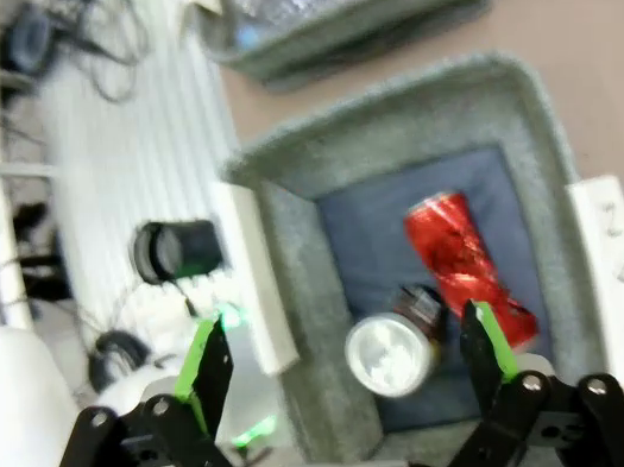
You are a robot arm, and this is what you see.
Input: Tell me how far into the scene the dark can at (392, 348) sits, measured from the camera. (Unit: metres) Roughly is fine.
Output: 0.26 m
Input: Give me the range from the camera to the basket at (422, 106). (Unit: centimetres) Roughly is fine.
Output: 29 cm
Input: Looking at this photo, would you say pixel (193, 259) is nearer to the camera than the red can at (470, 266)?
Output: no
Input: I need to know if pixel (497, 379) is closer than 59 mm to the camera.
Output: no
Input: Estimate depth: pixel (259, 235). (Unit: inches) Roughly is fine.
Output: 12 in
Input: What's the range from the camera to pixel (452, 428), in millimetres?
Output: 332 mm
